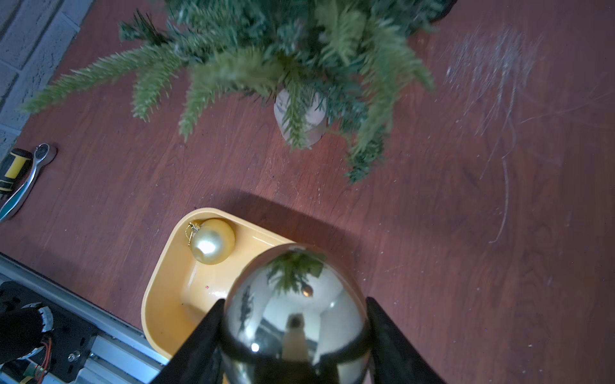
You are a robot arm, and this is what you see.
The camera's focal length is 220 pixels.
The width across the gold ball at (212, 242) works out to 2 inches.
